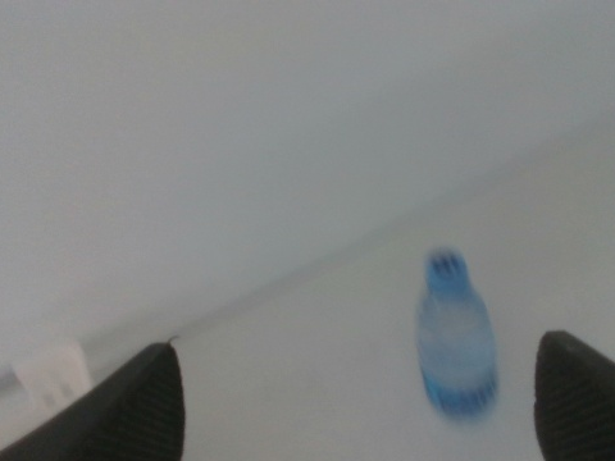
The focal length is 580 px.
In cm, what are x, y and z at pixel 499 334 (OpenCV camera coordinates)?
(18.8, 10.3, 56.1)

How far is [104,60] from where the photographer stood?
1.591 feet

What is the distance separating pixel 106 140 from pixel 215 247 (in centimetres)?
16.8

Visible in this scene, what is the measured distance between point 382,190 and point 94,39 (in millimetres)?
352

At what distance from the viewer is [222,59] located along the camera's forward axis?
0.522 metres

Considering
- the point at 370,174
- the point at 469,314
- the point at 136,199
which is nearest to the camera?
the point at 469,314

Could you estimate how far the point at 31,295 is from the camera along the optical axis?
0.575 metres

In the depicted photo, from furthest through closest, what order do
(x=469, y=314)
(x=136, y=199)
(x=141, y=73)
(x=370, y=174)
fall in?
(x=370, y=174) > (x=136, y=199) > (x=141, y=73) > (x=469, y=314)

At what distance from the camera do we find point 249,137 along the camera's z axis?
577 millimetres

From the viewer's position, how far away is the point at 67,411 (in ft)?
0.304

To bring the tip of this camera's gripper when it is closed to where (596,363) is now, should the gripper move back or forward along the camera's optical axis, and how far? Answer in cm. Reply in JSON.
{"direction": "back", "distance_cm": 2.2}

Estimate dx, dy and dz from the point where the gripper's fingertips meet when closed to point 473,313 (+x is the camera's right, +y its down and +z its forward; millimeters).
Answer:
(118, 33, 326)

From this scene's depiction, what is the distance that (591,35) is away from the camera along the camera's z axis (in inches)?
26.94

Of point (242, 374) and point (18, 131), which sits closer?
point (18, 131)

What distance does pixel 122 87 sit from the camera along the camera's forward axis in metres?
0.502

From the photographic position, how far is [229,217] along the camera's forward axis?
61.9 centimetres

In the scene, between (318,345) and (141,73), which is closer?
(141,73)

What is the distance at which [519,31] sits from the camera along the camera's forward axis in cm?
63.9

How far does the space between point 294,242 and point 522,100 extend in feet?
1.078

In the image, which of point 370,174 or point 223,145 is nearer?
point 223,145

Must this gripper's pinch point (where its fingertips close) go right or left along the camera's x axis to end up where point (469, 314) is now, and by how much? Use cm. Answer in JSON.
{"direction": "right", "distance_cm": 11.4}

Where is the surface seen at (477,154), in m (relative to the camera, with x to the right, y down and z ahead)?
(0.213, -0.096, 0.717)

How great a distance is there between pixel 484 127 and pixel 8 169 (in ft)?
1.676

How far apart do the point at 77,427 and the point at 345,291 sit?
0.577 meters

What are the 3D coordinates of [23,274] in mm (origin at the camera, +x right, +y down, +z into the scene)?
(-263, 41, 560)

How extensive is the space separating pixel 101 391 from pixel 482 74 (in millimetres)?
635

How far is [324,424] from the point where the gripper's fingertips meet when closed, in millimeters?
443
